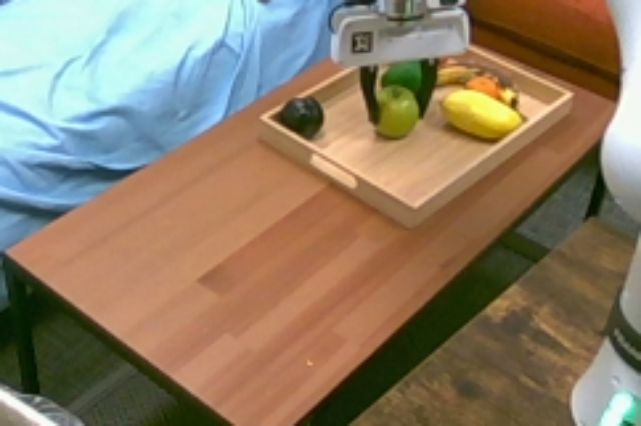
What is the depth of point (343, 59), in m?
1.480
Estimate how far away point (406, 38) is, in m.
1.487
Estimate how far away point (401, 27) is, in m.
1.482
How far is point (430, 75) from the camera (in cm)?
152.4
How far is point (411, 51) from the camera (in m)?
1.496
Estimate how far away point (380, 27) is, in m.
1.473
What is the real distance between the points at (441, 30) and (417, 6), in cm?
7.3
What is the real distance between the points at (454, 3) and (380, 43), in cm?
11.5
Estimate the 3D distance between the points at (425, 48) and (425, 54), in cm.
0.8
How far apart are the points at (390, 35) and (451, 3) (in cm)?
9.4
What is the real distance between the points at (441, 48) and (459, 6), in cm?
6.9
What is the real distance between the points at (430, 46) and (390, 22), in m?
0.074
